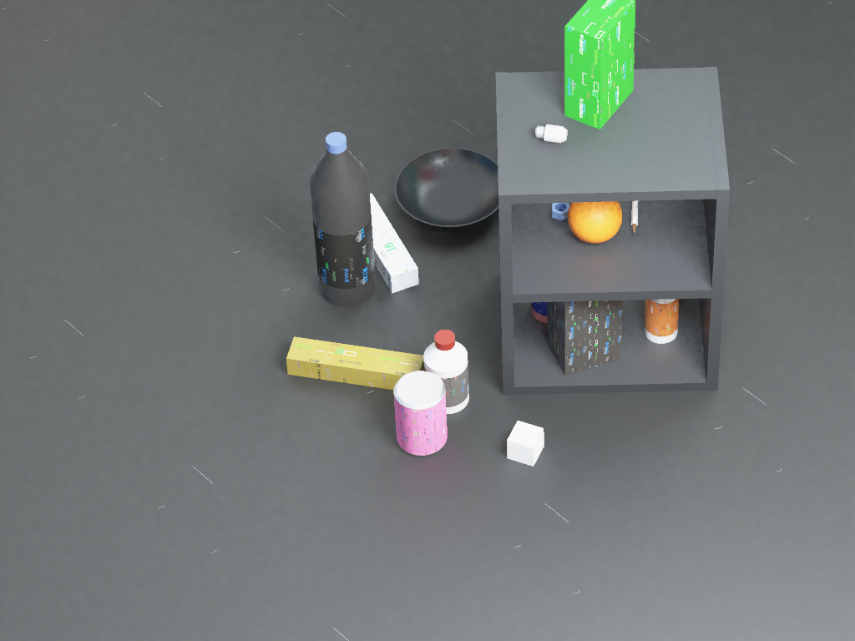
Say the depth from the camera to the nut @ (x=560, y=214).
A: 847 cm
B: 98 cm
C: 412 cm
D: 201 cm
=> C
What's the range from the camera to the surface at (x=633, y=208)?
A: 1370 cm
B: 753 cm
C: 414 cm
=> C
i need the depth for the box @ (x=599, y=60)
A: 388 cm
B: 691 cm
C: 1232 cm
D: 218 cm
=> A
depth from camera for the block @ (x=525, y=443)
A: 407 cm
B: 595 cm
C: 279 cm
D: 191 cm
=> A
